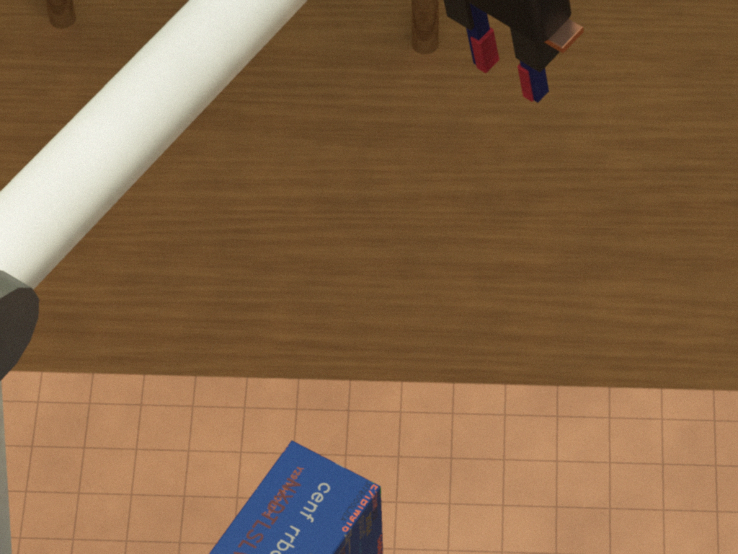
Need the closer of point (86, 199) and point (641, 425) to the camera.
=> Point (86, 199).
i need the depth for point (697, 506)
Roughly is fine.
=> 1.7 m.
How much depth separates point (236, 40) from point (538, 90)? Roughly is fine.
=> 0.4 m.
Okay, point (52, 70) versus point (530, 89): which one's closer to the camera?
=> Point (530, 89).
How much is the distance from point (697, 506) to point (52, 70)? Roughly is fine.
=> 1.4 m.
